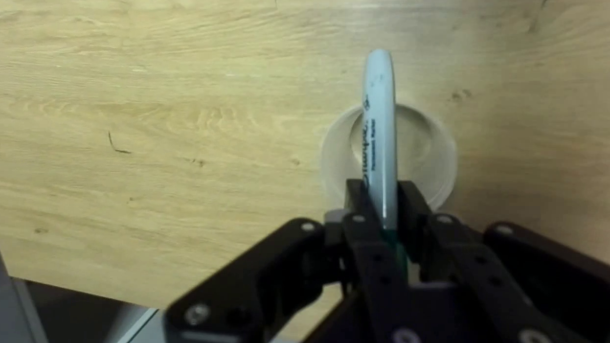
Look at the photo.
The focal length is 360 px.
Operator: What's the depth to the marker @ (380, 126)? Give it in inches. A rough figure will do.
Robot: 6 in.
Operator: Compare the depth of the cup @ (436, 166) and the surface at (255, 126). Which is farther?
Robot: The surface at (255, 126).
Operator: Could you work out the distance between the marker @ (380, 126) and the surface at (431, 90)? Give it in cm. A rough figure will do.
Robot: 20 cm.
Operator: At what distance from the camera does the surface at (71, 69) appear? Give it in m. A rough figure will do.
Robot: 0.44 m.
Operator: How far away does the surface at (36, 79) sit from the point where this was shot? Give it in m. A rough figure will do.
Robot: 0.46 m.
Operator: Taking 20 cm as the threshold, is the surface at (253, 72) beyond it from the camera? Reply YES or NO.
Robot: YES.
